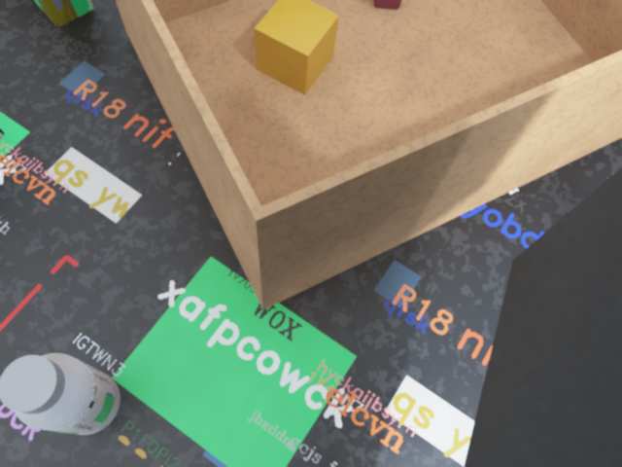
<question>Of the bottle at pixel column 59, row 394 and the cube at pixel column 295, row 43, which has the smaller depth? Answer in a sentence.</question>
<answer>Pretty sure it's the bottle.</answer>
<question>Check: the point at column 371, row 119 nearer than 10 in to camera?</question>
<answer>no</answer>
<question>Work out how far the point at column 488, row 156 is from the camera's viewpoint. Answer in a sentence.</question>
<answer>Its depth is about 14.1 in.</answer>
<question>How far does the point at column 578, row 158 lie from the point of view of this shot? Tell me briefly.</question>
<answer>19.4 in.</answer>
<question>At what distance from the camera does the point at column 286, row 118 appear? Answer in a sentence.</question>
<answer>Its depth is about 19.3 in.</answer>
